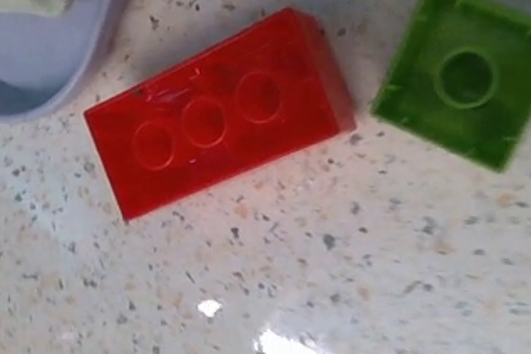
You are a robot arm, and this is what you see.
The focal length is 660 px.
Interpolating halfway from the small red plastic brick at (265, 94) toward the green brick at (473, 64), is the new point to the right or left of where you started?
Answer: right
From the camera's view, is the claim 'the green brick at (473, 64) is not left of the small red plastic brick at (265, 94)' mistaken?
Answer: no
